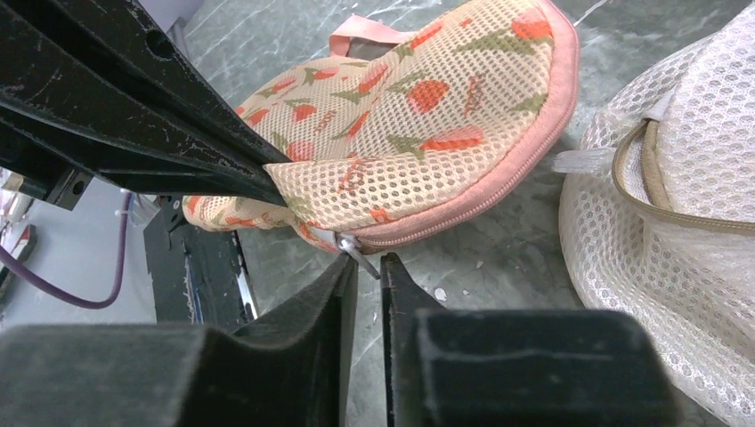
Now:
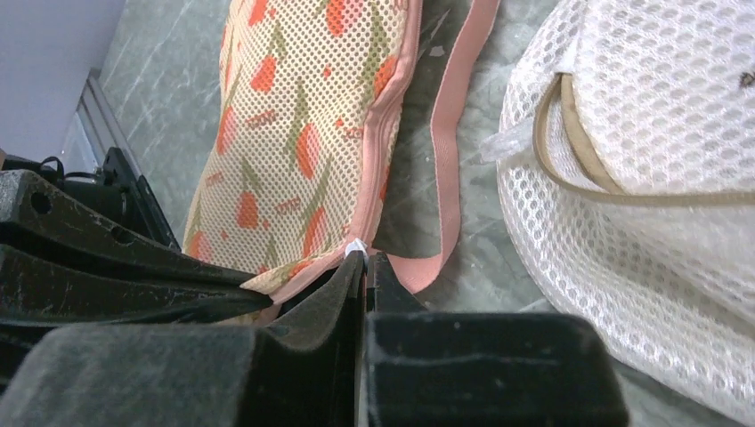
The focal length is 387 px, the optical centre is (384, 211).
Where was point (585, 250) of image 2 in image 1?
[627, 274]
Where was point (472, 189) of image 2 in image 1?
[532, 203]
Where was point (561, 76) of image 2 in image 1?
[648, 121]
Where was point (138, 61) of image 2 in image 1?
[229, 21]
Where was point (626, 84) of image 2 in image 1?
[706, 138]
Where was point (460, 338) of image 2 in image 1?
on the gripper
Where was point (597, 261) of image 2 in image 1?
[636, 285]
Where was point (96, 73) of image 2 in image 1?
[183, 22]
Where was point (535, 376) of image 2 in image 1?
on the gripper
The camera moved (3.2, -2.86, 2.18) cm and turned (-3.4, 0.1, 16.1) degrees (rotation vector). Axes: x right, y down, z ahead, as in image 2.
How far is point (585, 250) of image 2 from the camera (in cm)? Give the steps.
In image 1: (627, 274)
Lens distortion: small
Without the rotation = (627, 274) rotated by (3.4, -0.1, -16.1) degrees = (630, 182)
Parallax in y = 182 - 250 = -68 px
Pixels from centre = 182 - 211 = -29 px
Depth = (focal length · move down - pixels from centre · move ahead) / parallax = (387 · (-2.86) - (-29) · 2.18) / (-68) = (-1106.82 - (-63.22)) / (-68) = -1043.6 / (-68) = 15.3 cm
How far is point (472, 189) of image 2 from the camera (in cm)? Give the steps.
In image 1: (532, 203)
Lens distortion: small
Without the rotation = (532, 203) rotated by (3.4, -0.1, -16.1) degrees = (521, 139)
Parallax in y = 139 - 189 = -50 px
Pixels from centre = 139 - 211 = -72 px
Depth = (focal length · move down - pixels from centre · move ahead) / parallax = (387 · (-2.86) - (-72) · 2.18) / (-50) = (-1106.82 - (-156.96)) / (-50) = -949.86 / (-50) = 19.0 cm
